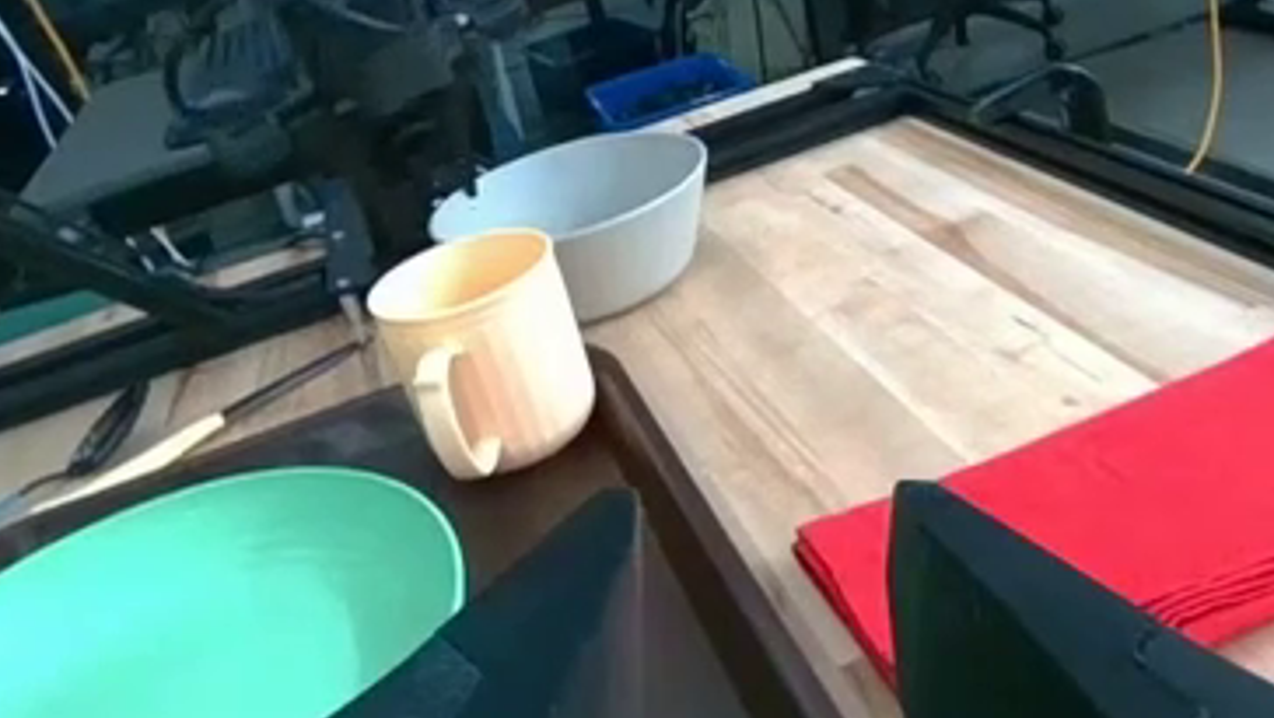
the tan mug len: 11 cm
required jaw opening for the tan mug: 8 cm
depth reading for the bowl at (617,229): 61 cm
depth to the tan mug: 47 cm
